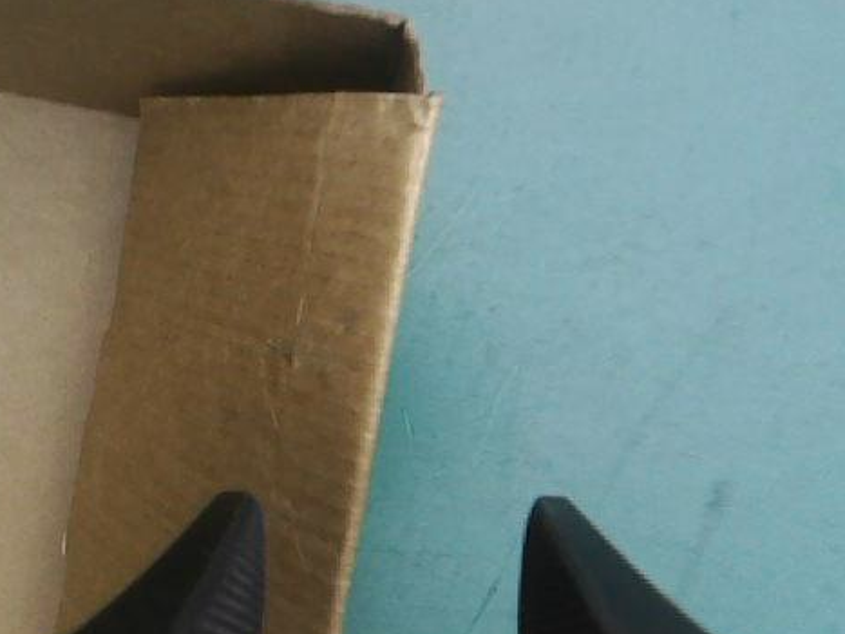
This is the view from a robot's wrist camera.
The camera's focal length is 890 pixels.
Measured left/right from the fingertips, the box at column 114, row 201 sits 0.077 m to the left.
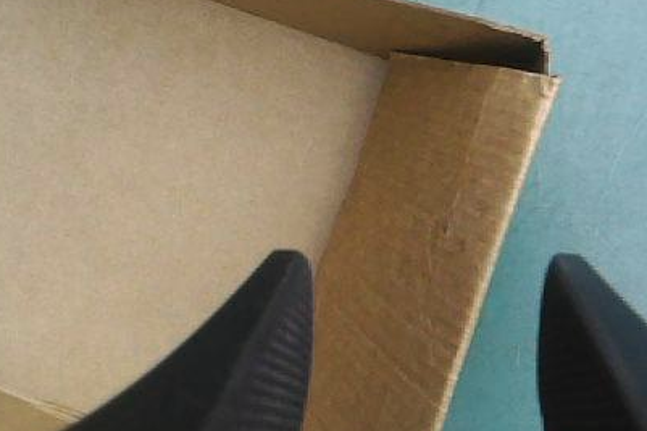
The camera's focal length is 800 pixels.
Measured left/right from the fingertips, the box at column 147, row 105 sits 0.109 m to the left.
